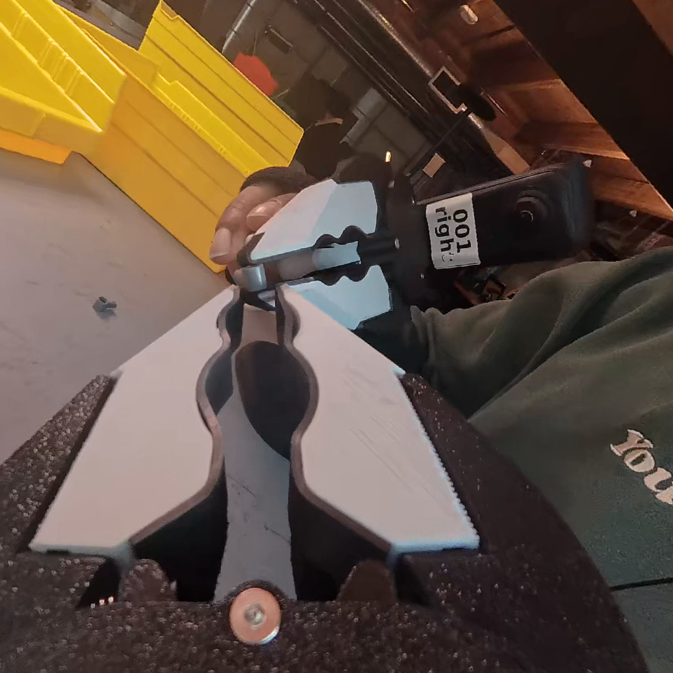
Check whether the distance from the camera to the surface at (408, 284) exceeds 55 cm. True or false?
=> false
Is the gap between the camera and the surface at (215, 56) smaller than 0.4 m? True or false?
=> false
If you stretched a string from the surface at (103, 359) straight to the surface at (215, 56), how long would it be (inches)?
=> 23.4 in
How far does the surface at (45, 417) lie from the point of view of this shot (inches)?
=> 7.5 in
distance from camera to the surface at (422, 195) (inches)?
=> 192.3 in
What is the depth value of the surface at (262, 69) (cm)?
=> 286.6 cm
